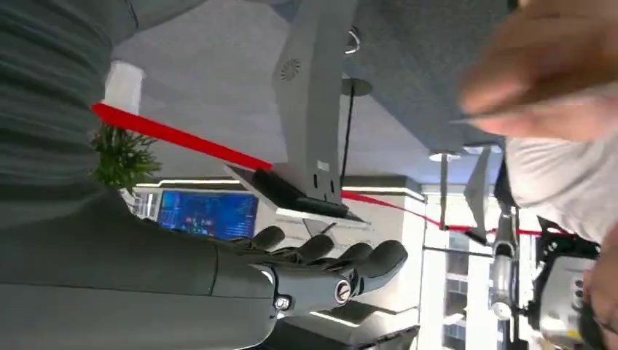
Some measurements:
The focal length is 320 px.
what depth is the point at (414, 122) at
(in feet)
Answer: 9.3 ft
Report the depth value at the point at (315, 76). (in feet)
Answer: 3.7 ft
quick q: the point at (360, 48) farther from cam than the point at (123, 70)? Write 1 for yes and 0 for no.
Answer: 0
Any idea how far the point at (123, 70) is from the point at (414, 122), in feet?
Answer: 8.0 ft
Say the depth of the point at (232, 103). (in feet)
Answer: 9.6 ft
